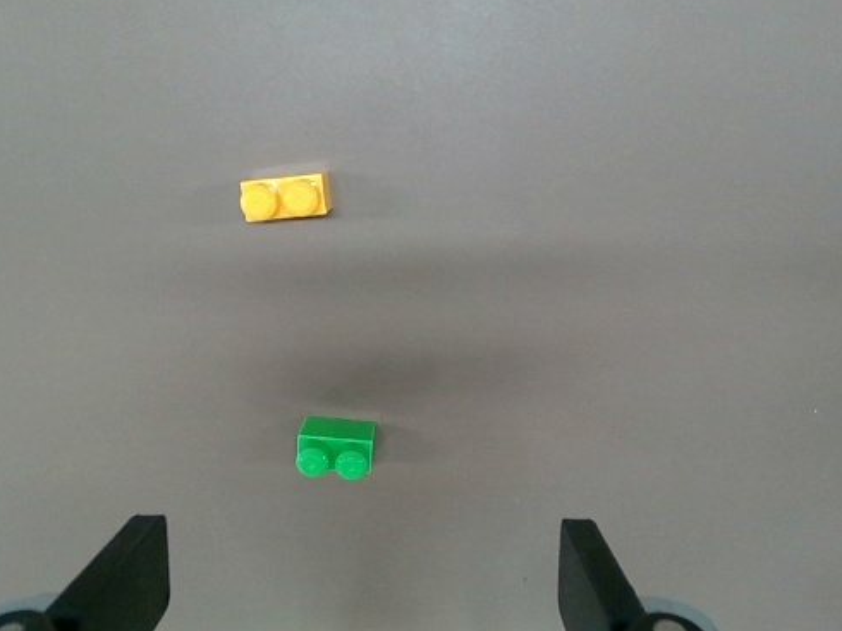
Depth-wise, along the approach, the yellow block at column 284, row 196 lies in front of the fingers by 35.4 centimetres.
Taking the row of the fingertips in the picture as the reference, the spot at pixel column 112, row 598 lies below it.
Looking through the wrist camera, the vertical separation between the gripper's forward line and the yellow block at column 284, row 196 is 9.7 centimetres up.
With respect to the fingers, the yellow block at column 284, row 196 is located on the left.
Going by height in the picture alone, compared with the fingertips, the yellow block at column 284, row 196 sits higher.
